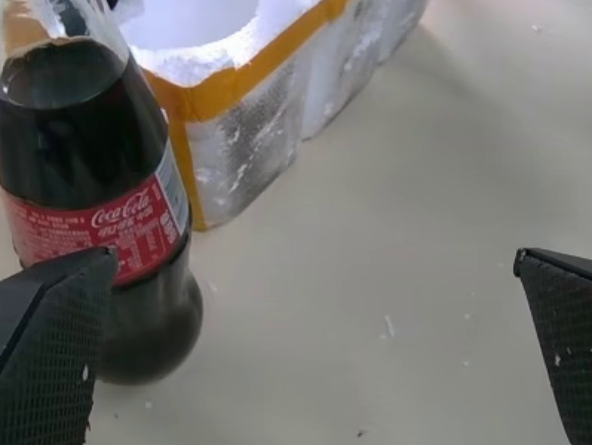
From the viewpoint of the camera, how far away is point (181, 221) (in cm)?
16.9

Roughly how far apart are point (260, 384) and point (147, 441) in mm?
46

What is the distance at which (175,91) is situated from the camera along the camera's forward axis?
184 mm

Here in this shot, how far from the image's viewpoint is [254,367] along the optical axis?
22.9 centimetres

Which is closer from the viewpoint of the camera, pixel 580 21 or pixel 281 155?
pixel 281 155

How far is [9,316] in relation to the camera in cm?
6.9

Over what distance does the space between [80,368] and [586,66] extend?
0.366m

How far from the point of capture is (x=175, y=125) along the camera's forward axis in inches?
7.73

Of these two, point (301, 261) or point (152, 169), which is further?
point (301, 261)

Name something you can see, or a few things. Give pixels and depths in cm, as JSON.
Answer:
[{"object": "loose bottle", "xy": [79, 160], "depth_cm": 13.3}]

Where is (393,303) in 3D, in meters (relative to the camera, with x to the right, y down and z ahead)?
(0.041, 0.034, 0.250)

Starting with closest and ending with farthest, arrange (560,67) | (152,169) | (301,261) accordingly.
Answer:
(152,169)
(301,261)
(560,67)

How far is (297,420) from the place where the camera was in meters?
0.217

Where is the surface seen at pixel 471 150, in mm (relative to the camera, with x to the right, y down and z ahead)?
(91, -37, 307)

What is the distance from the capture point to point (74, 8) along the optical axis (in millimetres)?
119

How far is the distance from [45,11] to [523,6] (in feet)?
1.182

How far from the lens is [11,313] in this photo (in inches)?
2.73
